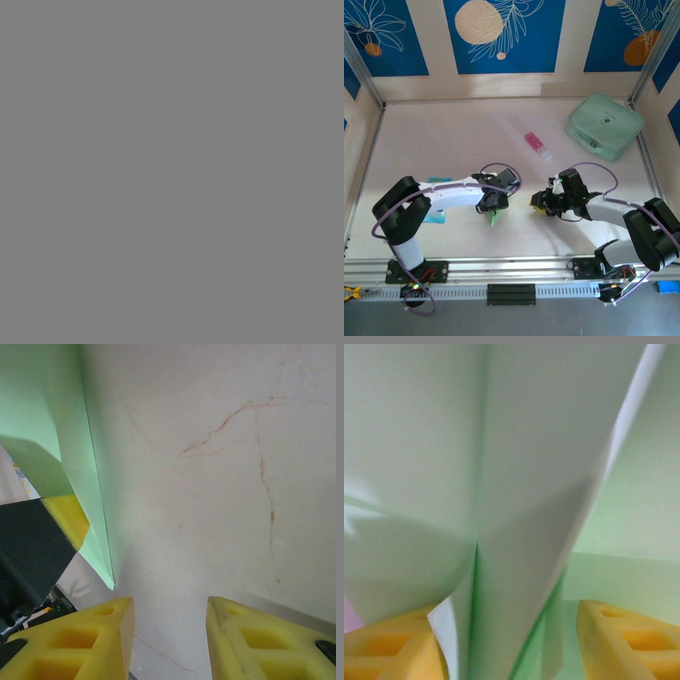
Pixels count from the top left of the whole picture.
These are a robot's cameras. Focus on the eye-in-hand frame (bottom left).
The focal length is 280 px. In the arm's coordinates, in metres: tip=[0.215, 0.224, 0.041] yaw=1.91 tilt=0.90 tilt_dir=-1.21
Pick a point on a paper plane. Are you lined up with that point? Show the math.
Paper plane: at (49, 414)
Going straight down, the gripper lands at: (232, 572)
Gap right in the image ≈ -0.123 m
Gap up in the image ≈ 0.049 m
Image right, in the arm's axes = (cos(yaw), sin(yaw)) = (cos(1.91), sin(1.91)) = (-0.333, 0.943)
Image up, in the arm's axes = (-sin(yaw), cos(yaw)) = (-0.943, -0.333)
Move = gap right × image right + gap up × image up = -0.123 × (-0.333, 0.943) + 0.049 × (-0.943, -0.333) = (-0.005, -0.132) m
New position = tip + move = (0.215, 0.224) + (-0.005, -0.132) = (0.210, 0.092) m
Length of the move = √((-0.005)² + (-0.132)²) = 0.132 m
Lined up (within 0.02 m)? 0.132 ≥ 0.02, so no
